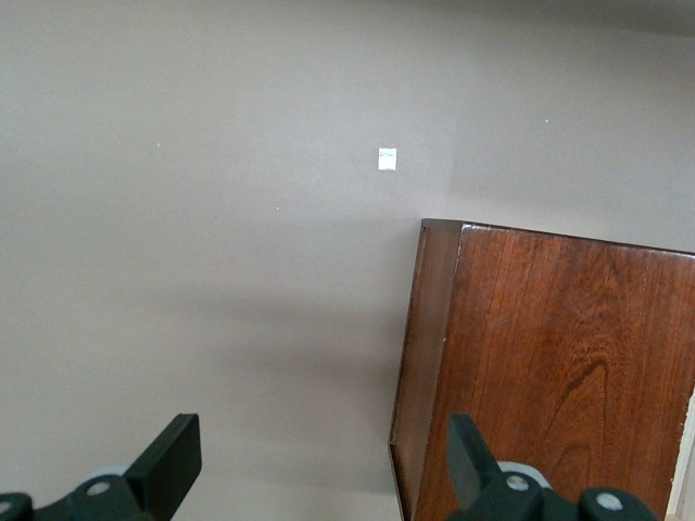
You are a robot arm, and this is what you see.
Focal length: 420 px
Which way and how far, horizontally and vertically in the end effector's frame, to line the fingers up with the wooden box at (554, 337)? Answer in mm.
right: 205, down: 27
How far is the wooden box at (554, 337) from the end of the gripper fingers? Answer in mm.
313
